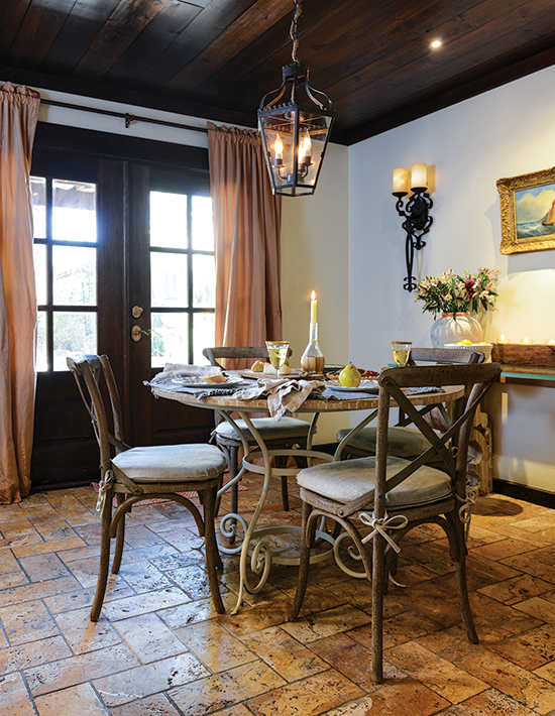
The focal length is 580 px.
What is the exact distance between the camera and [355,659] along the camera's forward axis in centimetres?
175

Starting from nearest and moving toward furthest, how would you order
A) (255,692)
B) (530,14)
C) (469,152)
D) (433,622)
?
(255,692), (433,622), (530,14), (469,152)

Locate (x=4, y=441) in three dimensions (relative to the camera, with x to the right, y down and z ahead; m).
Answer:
(-1.56, 0.48, 3.32)

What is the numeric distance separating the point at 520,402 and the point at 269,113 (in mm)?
2303

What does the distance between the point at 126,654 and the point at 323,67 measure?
10.6 ft

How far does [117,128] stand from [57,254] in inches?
36.7

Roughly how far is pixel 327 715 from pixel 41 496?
8.22 ft

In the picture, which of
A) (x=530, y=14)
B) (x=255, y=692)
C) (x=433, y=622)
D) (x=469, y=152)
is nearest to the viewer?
(x=255, y=692)

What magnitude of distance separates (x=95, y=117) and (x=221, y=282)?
4.37ft

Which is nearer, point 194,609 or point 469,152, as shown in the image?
point 194,609

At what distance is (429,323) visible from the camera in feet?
13.2

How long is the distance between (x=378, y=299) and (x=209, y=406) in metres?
2.78

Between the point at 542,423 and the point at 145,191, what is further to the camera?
the point at 145,191

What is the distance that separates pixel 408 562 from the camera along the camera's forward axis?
2.49m

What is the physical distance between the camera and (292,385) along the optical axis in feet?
6.13

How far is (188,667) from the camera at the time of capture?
5.55ft

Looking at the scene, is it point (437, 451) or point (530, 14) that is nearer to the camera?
point (437, 451)

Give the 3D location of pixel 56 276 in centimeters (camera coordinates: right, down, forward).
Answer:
(-141, -52, 368)

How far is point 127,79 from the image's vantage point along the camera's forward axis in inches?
143

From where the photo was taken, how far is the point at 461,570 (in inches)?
71.5

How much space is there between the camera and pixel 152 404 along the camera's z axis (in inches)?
157

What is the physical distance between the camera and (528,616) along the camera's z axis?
2.01 metres

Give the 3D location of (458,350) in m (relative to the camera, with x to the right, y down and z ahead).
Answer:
(0.82, -0.03, 2.61)
